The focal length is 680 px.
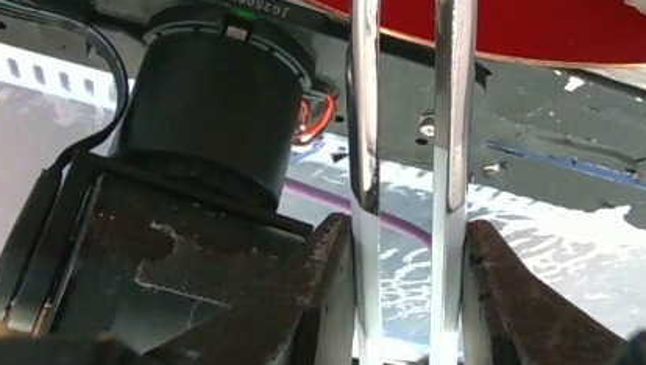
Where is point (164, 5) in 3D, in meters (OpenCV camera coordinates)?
(-0.058, -0.066, 0.258)

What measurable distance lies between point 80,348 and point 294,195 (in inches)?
13.77

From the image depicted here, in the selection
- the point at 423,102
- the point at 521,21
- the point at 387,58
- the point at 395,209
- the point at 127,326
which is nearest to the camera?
the point at 127,326

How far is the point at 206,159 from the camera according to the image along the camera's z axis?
9.09 inches

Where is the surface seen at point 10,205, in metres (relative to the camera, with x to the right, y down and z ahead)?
(-0.212, 0.015, 0.495)

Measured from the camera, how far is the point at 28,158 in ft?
1.370

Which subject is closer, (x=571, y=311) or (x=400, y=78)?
(x=571, y=311)

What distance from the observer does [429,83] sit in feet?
0.894

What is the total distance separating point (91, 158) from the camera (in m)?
0.216

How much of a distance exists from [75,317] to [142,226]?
0.027m

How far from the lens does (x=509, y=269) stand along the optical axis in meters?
0.107

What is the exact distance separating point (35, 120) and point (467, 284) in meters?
0.318

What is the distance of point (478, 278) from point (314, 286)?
0.025 meters

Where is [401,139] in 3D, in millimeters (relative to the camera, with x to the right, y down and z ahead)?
(38, -20, 316)

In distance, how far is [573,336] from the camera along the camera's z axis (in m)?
0.079

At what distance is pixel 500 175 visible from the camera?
333mm

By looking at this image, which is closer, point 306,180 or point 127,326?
point 127,326

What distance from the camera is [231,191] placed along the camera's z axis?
9.33 inches

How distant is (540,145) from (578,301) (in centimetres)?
23.2

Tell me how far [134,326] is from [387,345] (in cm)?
55.4

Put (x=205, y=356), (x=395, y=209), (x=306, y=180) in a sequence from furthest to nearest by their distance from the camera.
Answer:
(x=395, y=209), (x=306, y=180), (x=205, y=356)

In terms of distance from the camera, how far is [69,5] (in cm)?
27.1

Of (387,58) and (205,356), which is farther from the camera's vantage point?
(387,58)
